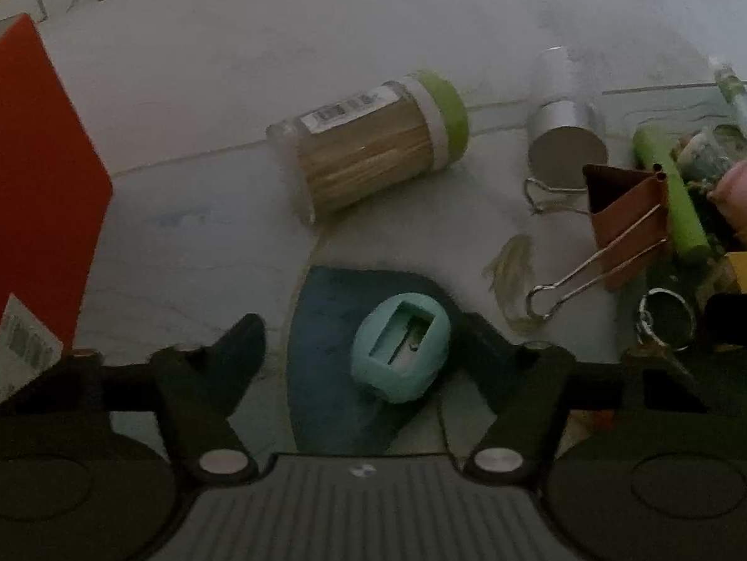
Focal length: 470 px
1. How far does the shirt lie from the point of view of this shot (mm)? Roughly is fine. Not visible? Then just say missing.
missing
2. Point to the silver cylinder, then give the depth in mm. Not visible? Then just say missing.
(566, 132), 187 millimetres
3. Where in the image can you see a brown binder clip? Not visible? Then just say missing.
(626, 207)
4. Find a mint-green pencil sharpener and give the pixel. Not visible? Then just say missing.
(402, 347)
